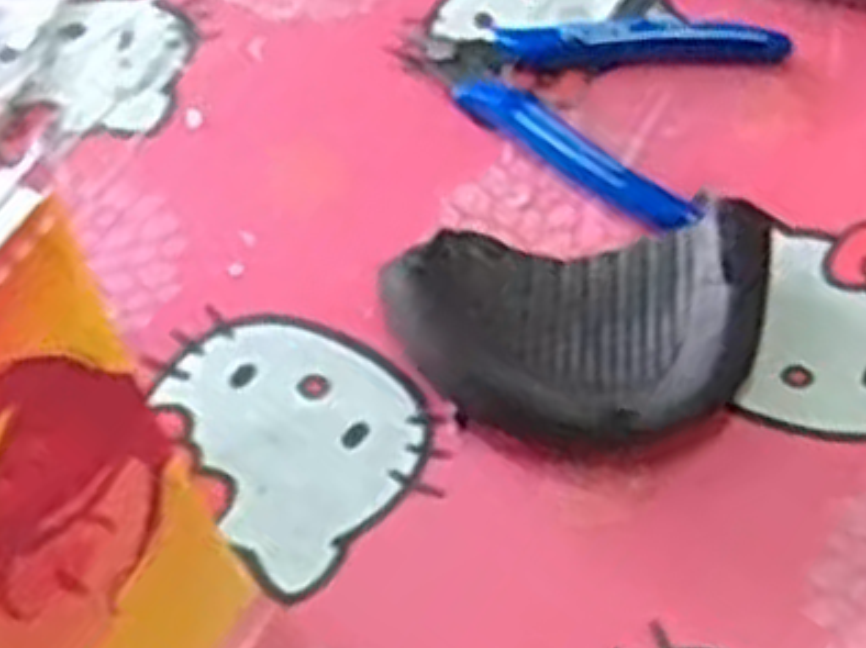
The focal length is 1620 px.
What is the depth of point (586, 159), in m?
0.505
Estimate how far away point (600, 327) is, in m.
0.422
